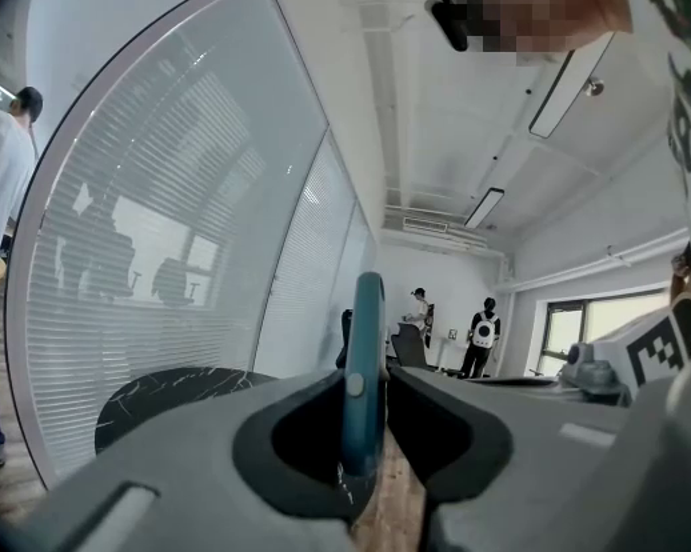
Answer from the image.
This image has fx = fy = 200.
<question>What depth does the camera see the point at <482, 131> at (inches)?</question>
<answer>around 67.6 in</answer>
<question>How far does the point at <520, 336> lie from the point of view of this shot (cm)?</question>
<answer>around 292.9 cm</answer>
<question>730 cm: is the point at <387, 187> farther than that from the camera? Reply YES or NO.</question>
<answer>NO</answer>
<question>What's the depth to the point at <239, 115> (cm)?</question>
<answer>around 66.9 cm</answer>
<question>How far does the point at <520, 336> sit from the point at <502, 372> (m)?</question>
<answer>around 0.867 m</answer>
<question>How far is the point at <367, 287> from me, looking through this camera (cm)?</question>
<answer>around 11.6 cm</answer>
